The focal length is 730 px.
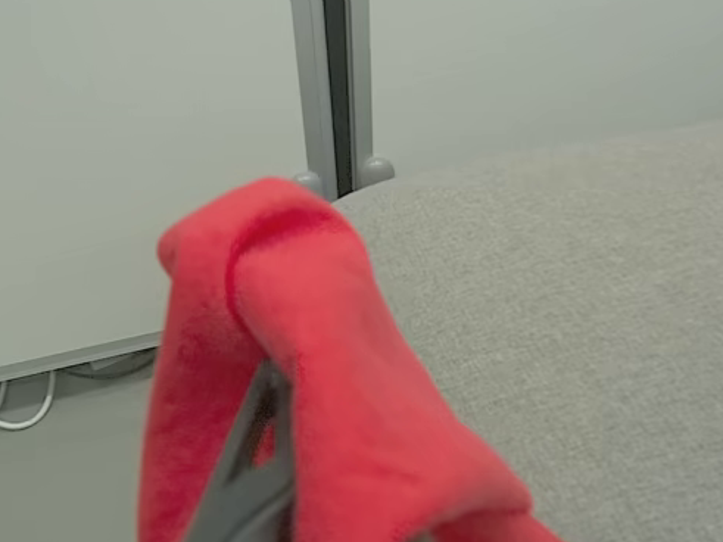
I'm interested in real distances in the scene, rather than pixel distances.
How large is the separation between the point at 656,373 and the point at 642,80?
0.619m

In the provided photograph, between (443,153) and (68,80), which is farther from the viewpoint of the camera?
(443,153)

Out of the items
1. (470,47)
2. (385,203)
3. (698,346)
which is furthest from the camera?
(470,47)

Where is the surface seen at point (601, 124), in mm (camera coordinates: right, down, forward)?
(272, -165, 855)

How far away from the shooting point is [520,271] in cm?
38.1

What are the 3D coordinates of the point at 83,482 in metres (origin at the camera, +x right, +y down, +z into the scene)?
(-0.300, 0.227, 0.738)

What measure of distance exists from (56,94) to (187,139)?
127mm

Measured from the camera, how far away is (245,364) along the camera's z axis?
9.8 cm

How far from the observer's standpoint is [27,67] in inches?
25.31

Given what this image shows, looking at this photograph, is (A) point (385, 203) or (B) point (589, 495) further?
(A) point (385, 203)

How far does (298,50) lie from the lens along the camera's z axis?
0.713 metres

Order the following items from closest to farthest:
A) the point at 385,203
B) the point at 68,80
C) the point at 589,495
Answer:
the point at 589,495 → the point at 385,203 → the point at 68,80

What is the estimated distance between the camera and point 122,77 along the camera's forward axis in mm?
675

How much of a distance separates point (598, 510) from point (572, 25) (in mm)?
637

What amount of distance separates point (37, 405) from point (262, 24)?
1.694 feet

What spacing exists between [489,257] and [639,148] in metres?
0.181

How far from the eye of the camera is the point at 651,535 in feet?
0.803

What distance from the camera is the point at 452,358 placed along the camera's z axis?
1.109ft

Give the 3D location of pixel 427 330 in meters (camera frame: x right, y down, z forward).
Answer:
(0.032, 0.030, 0.360)

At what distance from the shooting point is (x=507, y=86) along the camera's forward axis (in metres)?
0.800

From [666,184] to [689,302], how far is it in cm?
12.6

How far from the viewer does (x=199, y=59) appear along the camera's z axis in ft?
2.259
